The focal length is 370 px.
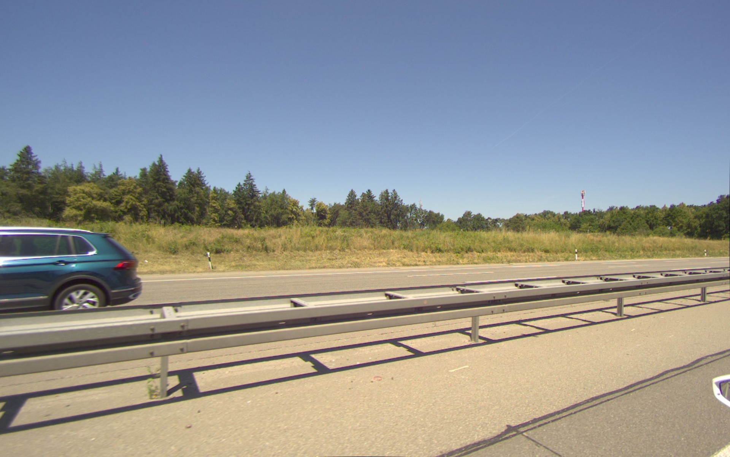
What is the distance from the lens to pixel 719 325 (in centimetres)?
645

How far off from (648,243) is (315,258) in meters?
52.9

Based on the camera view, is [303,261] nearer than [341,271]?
No

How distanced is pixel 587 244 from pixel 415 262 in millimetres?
28758

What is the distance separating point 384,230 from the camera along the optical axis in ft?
104

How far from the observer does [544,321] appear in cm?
649

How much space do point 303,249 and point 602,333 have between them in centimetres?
2143

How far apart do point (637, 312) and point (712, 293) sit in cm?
505

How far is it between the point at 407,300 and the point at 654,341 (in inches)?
148

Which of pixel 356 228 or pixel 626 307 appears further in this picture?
pixel 356 228

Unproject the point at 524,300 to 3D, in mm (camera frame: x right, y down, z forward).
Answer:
(2295, 970, 5467)

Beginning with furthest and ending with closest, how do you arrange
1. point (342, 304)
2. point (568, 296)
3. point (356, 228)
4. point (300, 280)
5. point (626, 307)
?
1. point (356, 228)
2. point (300, 280)
3. point (626, 307)
4. point (568, 296)
5. point (342, 304)

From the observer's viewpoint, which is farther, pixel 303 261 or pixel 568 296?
pixel 303 261

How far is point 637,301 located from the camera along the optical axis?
870 centimetres

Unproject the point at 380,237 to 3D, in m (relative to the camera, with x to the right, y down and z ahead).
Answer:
(1.04, 0.50, 30.01)

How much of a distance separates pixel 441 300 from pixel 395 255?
2343 centimetres

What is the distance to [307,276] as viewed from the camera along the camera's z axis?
1594 centimetres

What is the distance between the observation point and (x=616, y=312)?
7.43 m

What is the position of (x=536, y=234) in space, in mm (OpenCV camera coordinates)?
(18684, 310, 41525)

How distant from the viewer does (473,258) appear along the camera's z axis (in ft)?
104

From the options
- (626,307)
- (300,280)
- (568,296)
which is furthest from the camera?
(300,280)

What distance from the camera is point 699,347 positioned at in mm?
5154

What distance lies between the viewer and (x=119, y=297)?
682 centimetres
